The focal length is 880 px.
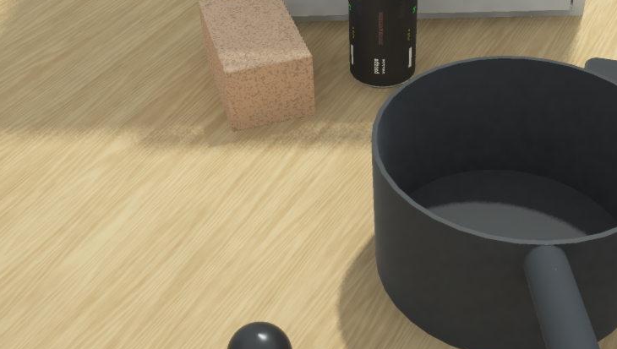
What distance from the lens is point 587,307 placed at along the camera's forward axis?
18.65 inches

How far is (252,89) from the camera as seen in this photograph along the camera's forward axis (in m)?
0.652

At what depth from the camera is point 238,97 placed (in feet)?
2.141

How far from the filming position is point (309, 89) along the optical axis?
2.184 feet

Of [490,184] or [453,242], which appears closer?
[453,242]

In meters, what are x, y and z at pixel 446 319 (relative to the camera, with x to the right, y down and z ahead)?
(0.078, 0.081, 0.496)

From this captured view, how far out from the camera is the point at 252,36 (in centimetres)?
67.0

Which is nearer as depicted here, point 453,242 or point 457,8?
point 453,242

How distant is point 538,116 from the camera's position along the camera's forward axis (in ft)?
1.909

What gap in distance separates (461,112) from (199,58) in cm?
26.2

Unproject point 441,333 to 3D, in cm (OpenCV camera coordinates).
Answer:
(7.6, 9.1, 50.7)

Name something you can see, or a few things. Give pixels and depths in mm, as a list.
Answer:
- pot (518, 183): 605 mm
- box (257, 58): 647 mm

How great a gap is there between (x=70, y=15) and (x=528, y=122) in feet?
1.460

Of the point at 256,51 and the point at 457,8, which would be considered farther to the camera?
the point at 457,8

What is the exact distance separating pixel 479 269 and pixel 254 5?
0.337 metres

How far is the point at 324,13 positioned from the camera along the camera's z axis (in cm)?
76.9

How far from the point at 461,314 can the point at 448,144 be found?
5.82 inches

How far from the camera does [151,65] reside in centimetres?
74.6
